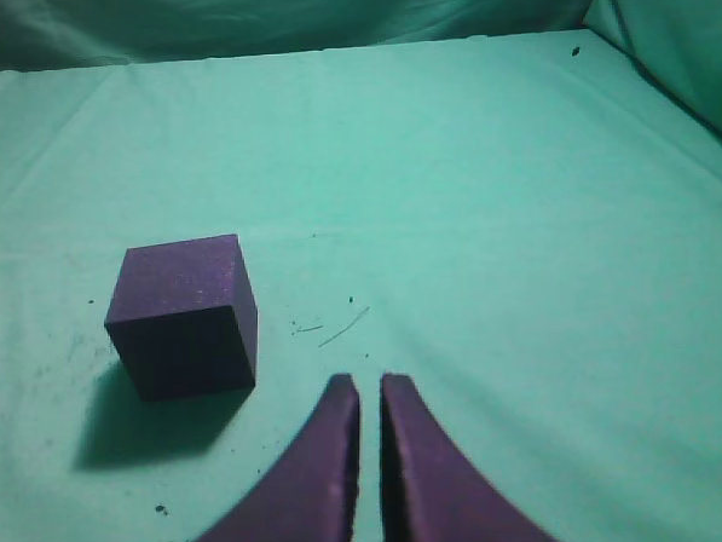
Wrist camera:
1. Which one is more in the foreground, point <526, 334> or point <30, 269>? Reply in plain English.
Point <526, 334> is closest.
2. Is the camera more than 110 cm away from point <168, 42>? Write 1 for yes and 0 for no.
0
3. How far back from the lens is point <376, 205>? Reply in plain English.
Approximately 40.3 cm.
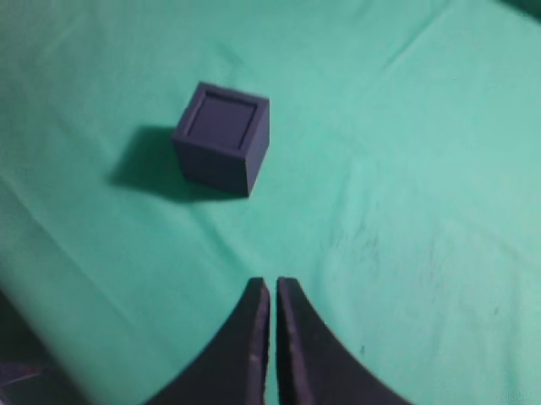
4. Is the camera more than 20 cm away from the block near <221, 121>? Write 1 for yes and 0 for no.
1
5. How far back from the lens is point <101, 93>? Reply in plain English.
Approximately 54.4 cm.
